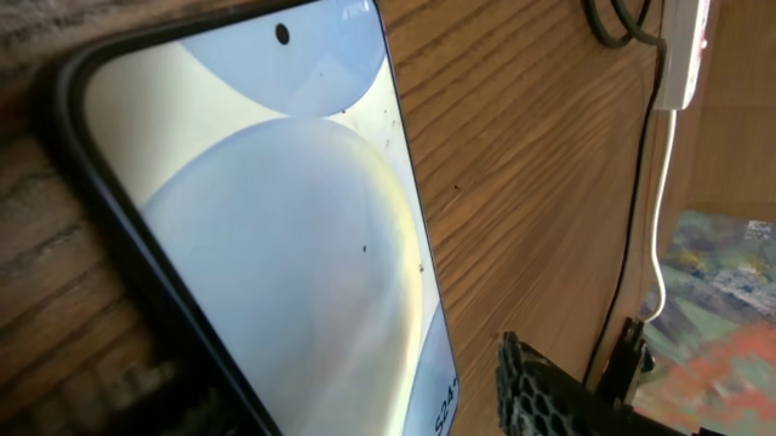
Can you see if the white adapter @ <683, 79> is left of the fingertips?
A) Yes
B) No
B) No
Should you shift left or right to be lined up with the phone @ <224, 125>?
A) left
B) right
A) left
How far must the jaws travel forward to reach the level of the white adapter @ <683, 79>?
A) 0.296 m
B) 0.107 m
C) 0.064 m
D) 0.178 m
A) 0.296 m
